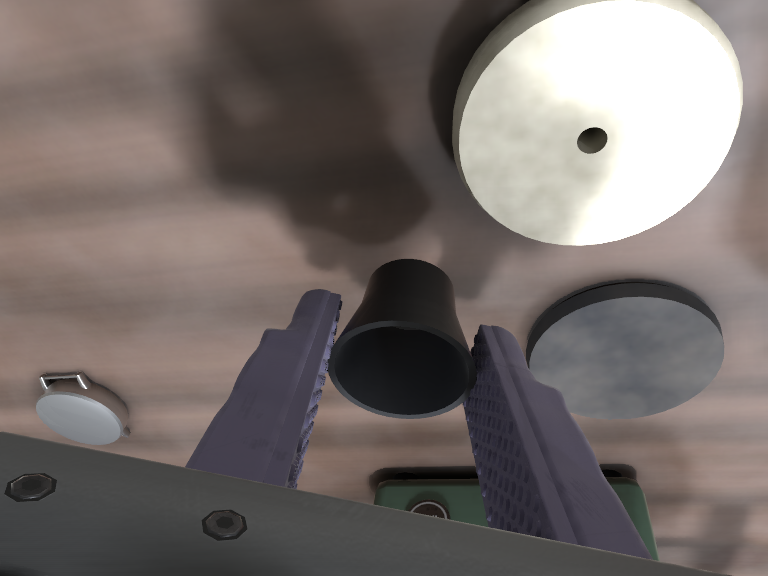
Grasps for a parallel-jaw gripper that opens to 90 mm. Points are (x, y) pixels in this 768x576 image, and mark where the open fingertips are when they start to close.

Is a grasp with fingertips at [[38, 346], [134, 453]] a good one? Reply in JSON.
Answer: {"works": true}

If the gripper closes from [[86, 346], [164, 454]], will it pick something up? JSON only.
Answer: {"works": false, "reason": "slips"}

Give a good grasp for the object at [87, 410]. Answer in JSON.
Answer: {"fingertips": [[12, 373], [148, 432]]}

